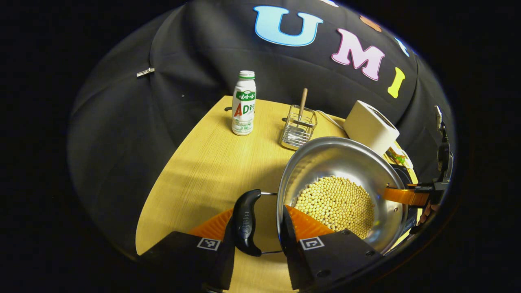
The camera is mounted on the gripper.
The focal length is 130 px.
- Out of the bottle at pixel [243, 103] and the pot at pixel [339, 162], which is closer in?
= pot
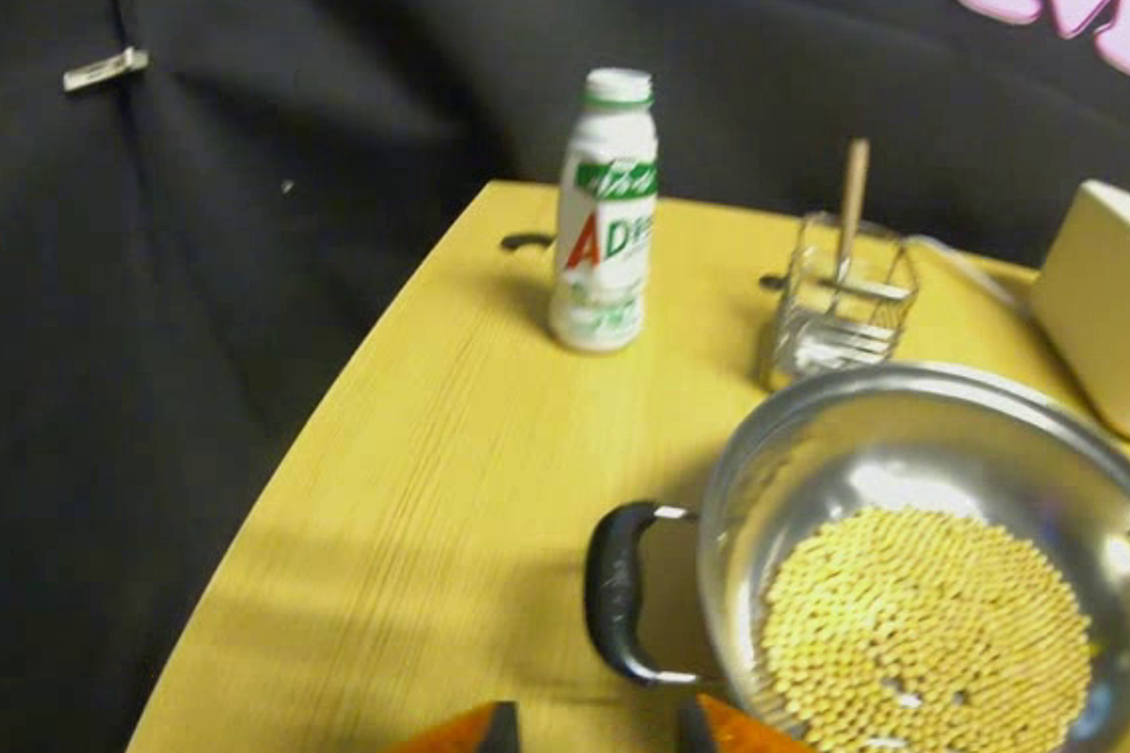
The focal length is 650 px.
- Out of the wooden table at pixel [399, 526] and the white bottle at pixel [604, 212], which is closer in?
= wooden table
